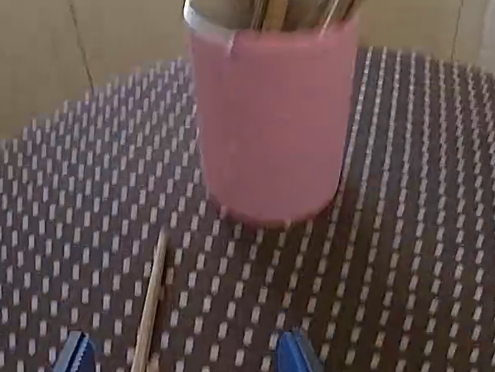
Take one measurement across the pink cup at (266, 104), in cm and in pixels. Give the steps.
True size ≈ 7.3 cm
Opposite edges: (195, 97), (349, 113)
Size in pixels = √((349 - 195)² + (113 - 97)²) = 155 px
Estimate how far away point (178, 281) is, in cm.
25.3
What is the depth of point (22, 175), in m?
0.319
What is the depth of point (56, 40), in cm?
115.4
